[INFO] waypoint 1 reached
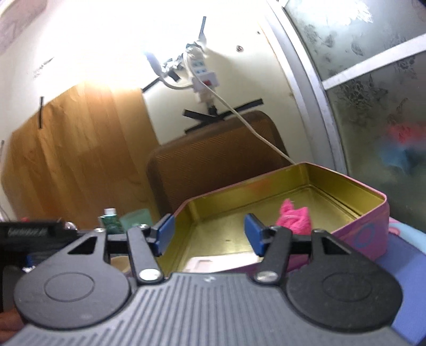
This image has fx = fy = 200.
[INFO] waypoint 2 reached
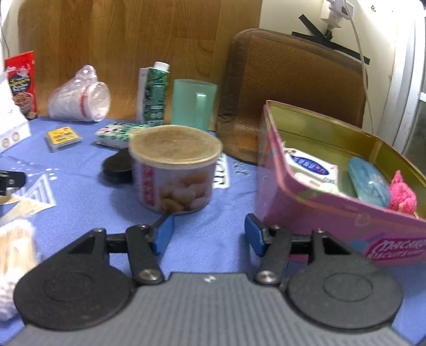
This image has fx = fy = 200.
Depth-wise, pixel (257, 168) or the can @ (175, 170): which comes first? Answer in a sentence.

Checking pixel (257, 168) against the can @ (175, 170), the one with less depth is the can @ (175, 170).

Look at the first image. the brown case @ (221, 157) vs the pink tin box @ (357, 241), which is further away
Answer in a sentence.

Comparing the pink tin box @ (357, 241) and the brown case @ (221, 157), the more distant object is the brown case.

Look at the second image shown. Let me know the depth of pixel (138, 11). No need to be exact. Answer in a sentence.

In camera coordinates, pixel (138, 11) has a depth of 32 centimeters.

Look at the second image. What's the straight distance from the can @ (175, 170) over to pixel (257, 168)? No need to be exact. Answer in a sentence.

Pixel (257, 168) lies at a distance from the can @ (175, 170) of about 14 centimeters.

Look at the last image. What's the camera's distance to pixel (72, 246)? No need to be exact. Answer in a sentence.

Pixel (72, 246) has a depth from the camera of 7 centimeters.

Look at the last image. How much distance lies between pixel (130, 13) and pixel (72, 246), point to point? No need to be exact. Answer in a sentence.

The estimated distance from pixel (72, 246) to pixel (130, 13) is 48 centimeters.

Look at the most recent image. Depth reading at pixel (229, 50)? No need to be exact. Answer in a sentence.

Pixel (229, 50) lies at roughly 36 centimeters from the camera.

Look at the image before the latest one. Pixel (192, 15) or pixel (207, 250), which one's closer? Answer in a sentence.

Between pixel (192, 15) and pixel (207, 250), the nearer to the camera turns out to be pixel (207, 250).

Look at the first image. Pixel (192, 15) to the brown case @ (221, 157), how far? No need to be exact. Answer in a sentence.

Measured in 3D, the distance from pixel (192, 15) to the brown case @ (221, 157) is 46 centimeters.

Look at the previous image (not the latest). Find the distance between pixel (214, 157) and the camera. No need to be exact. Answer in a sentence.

Pixel (214, 157) lies at roughly 49 centimeters from the camera.

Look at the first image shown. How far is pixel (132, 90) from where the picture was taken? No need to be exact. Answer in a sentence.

The range from the camera to pixel (132, 90) is 50 centimeters.

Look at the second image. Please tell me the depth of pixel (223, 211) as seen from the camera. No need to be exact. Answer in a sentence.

The distance between the camera and pixel (223, 211) comes out to 18 centimeters.

